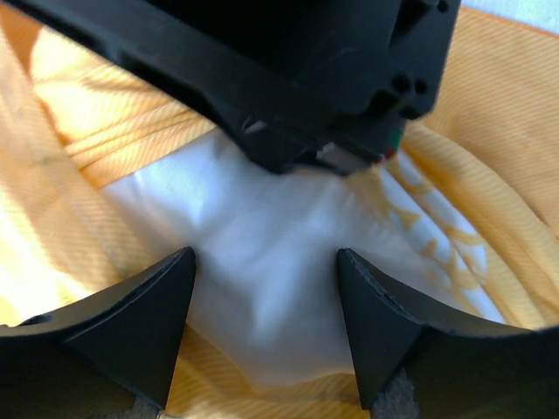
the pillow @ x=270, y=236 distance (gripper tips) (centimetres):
0.7
